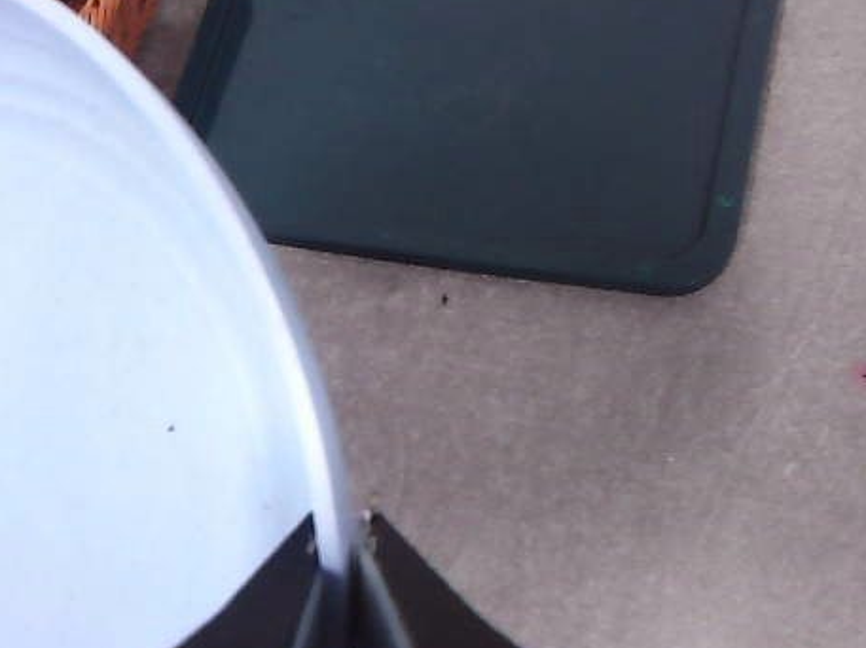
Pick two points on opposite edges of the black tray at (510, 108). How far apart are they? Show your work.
Real span ≈ 26.9 cm
Opposite edges: (191, 56), (754, 126)
Span in pixels = √((754 − 191)² + (126 − 56)²) = 567 px
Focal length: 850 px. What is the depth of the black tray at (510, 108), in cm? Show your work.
Distance = focal length × real span / span in pixels = 850 × 26.9 / 567 = 40.3 cm
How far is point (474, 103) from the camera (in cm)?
39.1
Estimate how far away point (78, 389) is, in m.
0.168
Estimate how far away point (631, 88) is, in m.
0.371
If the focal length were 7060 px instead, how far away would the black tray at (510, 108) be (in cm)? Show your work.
Distance = focal length × real span / span in pixels = 7060 × 26.9 / 567 = 334.9 cm
